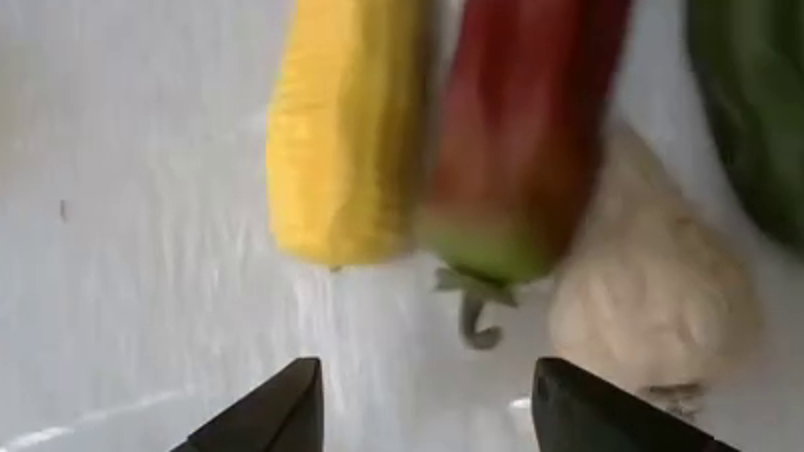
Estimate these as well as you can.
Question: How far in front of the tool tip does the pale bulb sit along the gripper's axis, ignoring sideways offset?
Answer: 1.7 in

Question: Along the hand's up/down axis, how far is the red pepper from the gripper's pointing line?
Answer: Up by 1.7 in

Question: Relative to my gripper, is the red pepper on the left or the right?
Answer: Right

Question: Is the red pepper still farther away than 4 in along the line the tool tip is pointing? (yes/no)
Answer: No

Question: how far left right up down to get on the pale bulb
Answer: Right by 2.2 in, then up by 0.0 in

